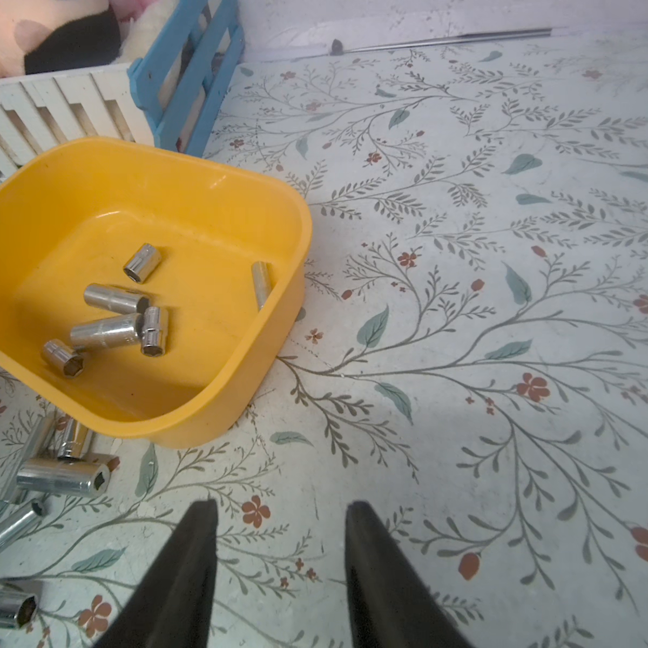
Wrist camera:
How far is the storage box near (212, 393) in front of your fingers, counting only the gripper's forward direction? Approx. 2.5 inches.
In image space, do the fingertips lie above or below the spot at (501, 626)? Above.
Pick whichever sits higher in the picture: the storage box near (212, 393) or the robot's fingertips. The storage box near (212, 393).
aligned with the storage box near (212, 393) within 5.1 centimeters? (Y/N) Y.
